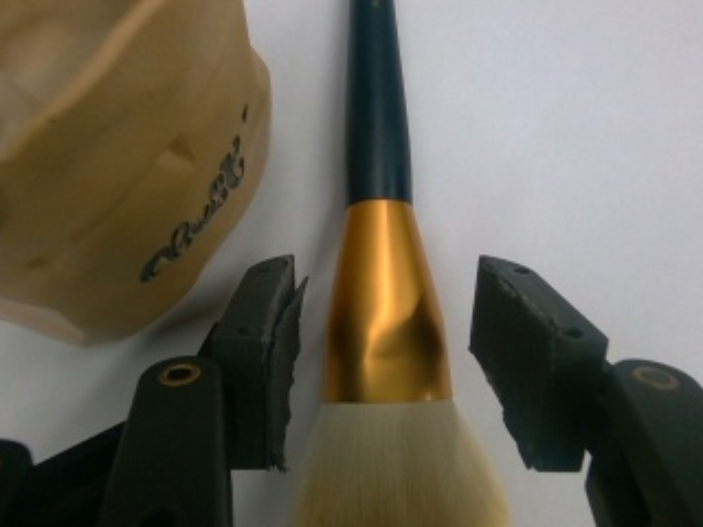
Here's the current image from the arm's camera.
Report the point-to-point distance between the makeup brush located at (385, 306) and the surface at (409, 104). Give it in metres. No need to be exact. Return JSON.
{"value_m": 0.07}

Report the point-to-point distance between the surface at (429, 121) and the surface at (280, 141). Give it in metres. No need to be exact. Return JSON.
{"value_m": 0.04}

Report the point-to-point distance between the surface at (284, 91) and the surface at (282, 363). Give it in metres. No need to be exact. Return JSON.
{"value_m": 0.09}

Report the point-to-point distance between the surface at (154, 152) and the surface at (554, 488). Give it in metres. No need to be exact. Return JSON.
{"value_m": 0.12}

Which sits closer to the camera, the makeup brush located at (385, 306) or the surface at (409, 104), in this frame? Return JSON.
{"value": "makeup brush located at (385, 306)"}

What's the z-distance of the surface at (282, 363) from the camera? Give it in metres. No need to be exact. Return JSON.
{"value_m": 0.08}

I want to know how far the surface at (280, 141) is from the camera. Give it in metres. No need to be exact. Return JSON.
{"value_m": 0.14}

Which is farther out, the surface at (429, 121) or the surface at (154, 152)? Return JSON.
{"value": "surface at (429, 121)"}

